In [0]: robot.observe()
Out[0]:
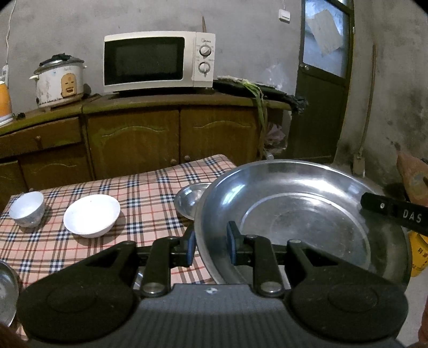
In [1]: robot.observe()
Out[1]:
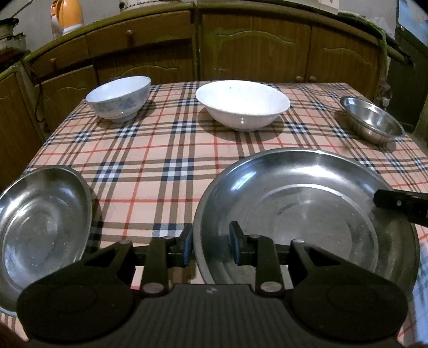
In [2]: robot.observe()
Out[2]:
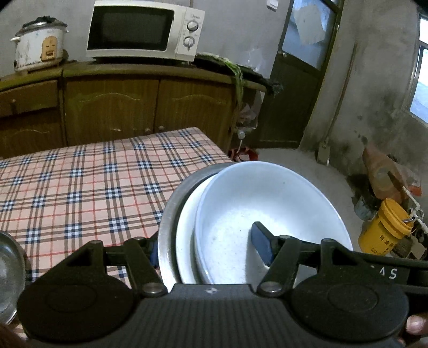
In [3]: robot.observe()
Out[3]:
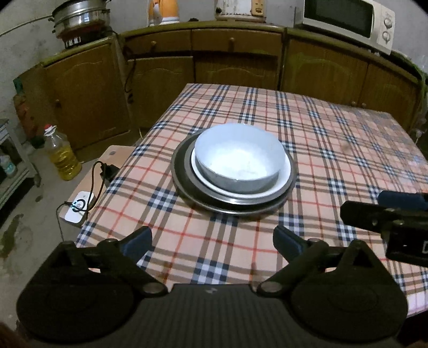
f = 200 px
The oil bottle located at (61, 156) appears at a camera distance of 895 mm.
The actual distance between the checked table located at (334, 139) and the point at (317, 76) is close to 423 mm.
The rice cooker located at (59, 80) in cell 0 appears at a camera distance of 600 mm.
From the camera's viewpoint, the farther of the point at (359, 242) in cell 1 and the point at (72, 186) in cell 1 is the point at (72, 186) in cell 1.
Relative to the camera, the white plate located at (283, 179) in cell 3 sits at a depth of 282 mm.
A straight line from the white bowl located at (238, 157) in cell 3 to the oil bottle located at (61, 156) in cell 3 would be 1085 mm long.
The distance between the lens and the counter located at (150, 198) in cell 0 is 552 mm.
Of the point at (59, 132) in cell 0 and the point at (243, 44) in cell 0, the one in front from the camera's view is the point at (59, 132) in cell 0.
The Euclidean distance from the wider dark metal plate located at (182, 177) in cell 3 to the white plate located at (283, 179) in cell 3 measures 158 mm.
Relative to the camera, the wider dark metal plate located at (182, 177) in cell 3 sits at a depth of 319 mm.
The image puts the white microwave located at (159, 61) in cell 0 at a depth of 667 mm.
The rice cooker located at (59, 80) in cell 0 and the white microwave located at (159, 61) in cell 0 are 477 mm apart.
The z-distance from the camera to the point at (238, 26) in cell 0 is 996 mm.
